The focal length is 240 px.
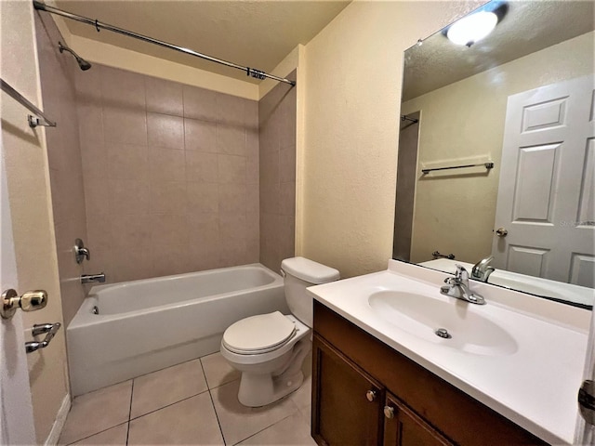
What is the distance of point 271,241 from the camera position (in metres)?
2.41

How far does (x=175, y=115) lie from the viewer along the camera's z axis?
212 centimetres

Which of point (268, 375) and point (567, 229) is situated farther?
point (268, 375)

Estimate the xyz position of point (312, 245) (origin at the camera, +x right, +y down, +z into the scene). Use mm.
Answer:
(119, 176, 1841)

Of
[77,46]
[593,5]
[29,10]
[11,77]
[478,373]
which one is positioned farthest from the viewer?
[77,46]

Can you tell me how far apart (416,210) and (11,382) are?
55.9 inches

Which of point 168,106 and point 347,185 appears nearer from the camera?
point 347,185

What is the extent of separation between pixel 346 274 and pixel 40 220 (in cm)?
159

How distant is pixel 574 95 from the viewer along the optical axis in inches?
28.0

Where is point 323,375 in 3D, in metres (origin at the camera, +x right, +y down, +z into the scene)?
(0.11, 0.65, 1.01)

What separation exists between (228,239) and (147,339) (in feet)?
3.74

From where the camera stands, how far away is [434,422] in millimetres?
591

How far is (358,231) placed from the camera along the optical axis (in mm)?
1433

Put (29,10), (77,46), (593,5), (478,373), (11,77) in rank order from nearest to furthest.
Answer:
(478,373)
(593,5)
(11,77)
(29,10)
(77,46)

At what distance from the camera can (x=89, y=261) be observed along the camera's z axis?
1.88m

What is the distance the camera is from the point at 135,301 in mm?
2014

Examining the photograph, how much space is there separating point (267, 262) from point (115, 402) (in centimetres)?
149

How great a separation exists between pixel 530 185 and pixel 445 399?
742 mm

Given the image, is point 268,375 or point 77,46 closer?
point 268,375

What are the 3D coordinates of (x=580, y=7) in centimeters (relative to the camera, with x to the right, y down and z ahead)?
(84, -64, 71)

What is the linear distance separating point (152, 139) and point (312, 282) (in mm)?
1843

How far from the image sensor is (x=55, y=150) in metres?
1.32

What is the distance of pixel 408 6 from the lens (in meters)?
1.10
